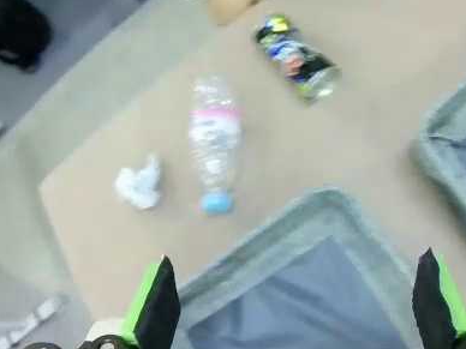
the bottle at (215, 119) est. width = 5.4 cm.
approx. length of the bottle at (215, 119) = 16.4 cm.
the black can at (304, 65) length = 11.5 cm.
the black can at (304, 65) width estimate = 4.4 cm.
